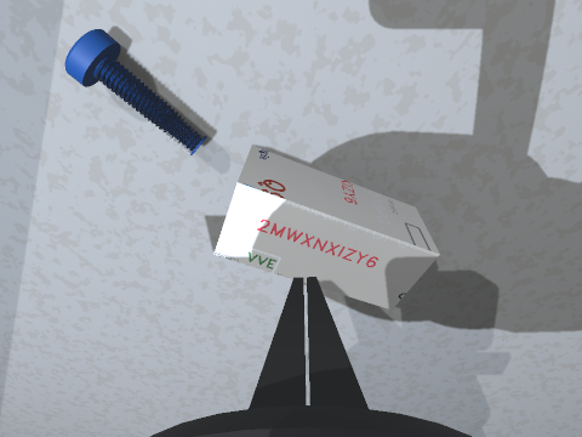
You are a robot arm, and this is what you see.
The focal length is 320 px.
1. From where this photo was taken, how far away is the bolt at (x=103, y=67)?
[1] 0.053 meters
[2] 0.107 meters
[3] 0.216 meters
2
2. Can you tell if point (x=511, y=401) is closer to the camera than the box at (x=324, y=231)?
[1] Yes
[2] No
2
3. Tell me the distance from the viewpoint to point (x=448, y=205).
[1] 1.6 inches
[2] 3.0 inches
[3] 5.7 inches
3
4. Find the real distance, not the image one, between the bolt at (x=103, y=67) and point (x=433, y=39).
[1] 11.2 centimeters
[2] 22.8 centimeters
1
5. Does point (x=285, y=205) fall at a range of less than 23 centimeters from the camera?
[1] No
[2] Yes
2
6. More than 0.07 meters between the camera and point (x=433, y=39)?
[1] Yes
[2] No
1
